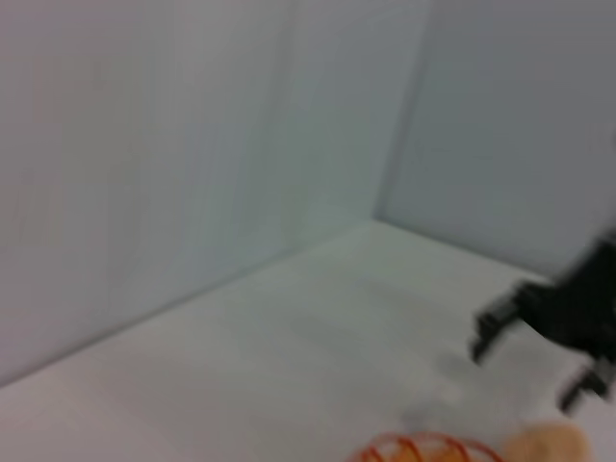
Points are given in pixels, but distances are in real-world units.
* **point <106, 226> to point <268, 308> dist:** 211 millimeters
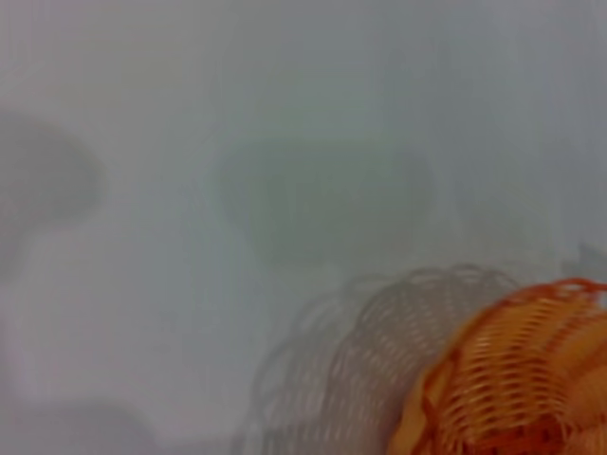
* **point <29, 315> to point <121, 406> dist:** 38 millimeters
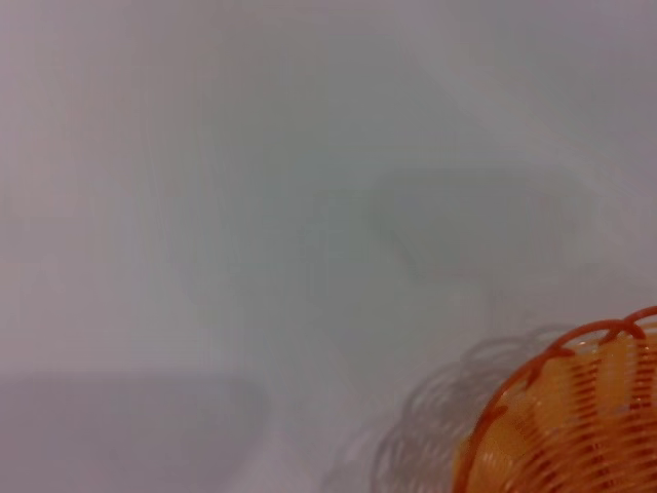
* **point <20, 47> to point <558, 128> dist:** 260 millimeters
